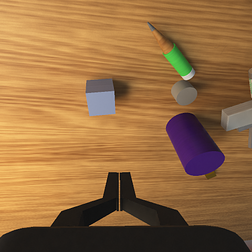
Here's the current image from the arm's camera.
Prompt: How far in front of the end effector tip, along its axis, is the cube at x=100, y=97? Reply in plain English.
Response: In the gripper's forward direction, the gap from the tips to the cube at x=100, y=97 measures 4.1 inches.

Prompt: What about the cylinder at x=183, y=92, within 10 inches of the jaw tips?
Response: yes

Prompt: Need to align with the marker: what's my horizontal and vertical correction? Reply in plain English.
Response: The in-plane displacement between the gripper axis and the marker amounts to 2.4 inches right and 2.9 inches up.

